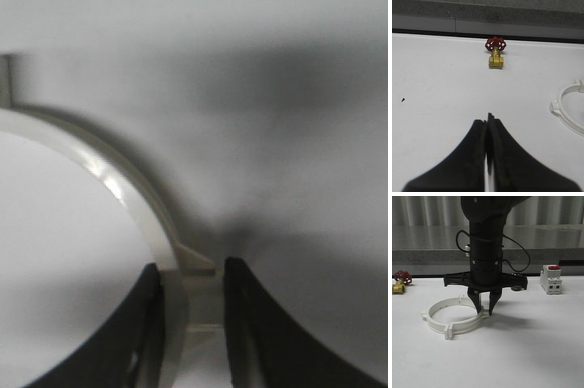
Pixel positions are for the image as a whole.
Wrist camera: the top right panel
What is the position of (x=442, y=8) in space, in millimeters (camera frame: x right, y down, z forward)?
(-111, -212, 472)

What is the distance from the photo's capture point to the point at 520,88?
431mm

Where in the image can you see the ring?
(566, 119)

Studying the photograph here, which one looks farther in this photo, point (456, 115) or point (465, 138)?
point (456, 115)

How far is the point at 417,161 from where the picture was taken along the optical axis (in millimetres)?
312

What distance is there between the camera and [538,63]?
1.607 feet

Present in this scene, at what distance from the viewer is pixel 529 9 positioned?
0.470 meters

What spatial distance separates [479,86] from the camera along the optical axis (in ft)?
1.396

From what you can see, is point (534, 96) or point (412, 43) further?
point (412, 43)

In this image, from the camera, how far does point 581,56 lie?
52.1 centimetres

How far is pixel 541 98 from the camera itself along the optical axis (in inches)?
16.36

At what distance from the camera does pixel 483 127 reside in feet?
0.374

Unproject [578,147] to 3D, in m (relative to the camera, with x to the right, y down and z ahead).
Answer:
(0.157, 0.088, 0.350)

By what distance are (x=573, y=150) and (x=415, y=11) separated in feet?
1.523

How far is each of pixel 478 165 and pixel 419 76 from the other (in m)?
0.391

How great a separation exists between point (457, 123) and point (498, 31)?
29.6 cm

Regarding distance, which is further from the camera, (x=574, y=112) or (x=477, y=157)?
(x=574, y=112)

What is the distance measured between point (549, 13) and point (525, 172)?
487 mm
